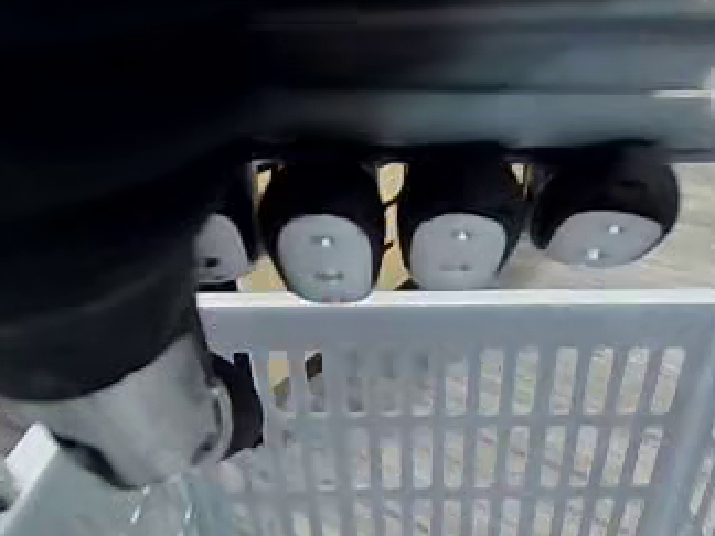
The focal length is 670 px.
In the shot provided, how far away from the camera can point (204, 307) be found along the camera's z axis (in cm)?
26.5

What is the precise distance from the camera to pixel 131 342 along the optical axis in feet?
0.24

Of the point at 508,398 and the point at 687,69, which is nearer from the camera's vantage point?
the point at 687,69

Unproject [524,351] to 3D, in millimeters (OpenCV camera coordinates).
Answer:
(70, 35, 280)

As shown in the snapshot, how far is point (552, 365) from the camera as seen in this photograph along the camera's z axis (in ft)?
0.92

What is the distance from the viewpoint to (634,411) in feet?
0.95

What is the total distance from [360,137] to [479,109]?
0.53 inches

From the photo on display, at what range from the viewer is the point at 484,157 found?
0.262ft

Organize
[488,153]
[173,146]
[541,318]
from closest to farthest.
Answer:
1. [173,146]
2. [488,153]
3. [541,318]

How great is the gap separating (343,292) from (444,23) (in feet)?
0.12

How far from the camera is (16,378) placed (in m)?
0.07

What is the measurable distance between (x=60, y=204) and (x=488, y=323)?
0.757 feet

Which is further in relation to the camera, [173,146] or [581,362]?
[581,362]

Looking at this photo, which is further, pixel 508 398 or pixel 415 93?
pixel 508 398

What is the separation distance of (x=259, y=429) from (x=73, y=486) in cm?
9.6

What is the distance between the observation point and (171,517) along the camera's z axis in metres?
0.29

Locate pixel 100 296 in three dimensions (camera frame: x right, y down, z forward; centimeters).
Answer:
(-2.5, 0.3, 6.5)

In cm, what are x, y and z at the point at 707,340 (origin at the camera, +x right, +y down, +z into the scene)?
(14.2, 3.0, 27.4)

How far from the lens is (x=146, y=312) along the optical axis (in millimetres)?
71

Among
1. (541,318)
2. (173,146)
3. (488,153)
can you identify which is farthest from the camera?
(541,318)

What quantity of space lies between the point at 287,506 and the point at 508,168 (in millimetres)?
273

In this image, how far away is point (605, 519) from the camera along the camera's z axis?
32.0cm

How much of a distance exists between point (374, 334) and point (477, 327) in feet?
0.14
